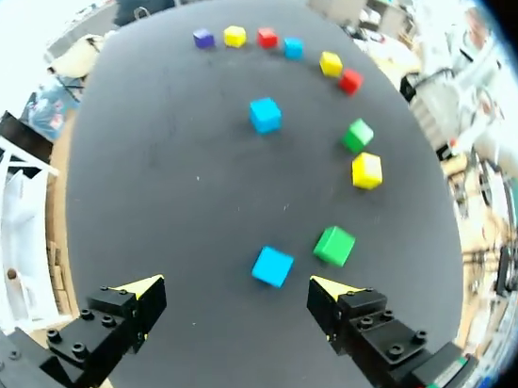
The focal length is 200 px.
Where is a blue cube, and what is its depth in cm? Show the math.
Position in the image: (272, 266)
Edge pixels: (264, 282), (279, 251)
Apparent size = sqrt((279 - 264)^2 + (282 - 251)^2) = 34 px
Actual size: about 3.3 cm
Depth = focal length * actual size / apparent size = 200 * 3.3 / 34 = 19.4 cm
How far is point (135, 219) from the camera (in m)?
0.230
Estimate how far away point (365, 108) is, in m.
0.252
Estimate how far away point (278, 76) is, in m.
0.272
